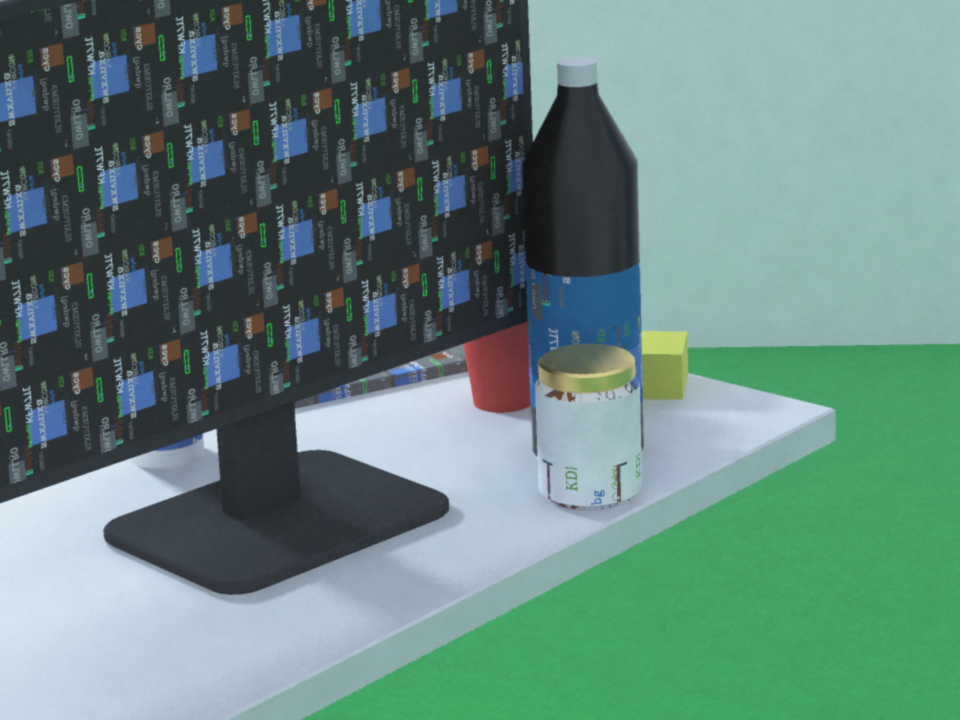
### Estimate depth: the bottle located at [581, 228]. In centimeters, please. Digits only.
209

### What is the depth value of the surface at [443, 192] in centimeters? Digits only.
211

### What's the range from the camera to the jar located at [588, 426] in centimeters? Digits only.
205

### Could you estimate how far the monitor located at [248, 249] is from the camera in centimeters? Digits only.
199

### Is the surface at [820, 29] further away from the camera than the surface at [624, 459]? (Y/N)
Y.

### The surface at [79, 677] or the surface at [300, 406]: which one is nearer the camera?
surface at [79, 677]

